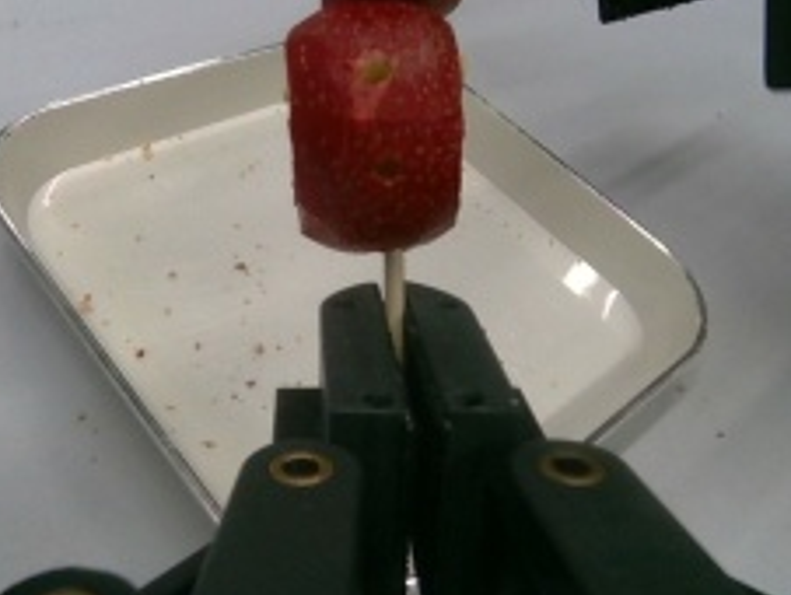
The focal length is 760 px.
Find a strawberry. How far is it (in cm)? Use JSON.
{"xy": [372, 50], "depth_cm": 8.0}
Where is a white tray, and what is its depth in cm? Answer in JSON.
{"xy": [141, 173], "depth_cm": 21.4}
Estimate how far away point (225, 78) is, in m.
0.23
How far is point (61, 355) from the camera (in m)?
0.17
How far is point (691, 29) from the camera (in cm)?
35.7
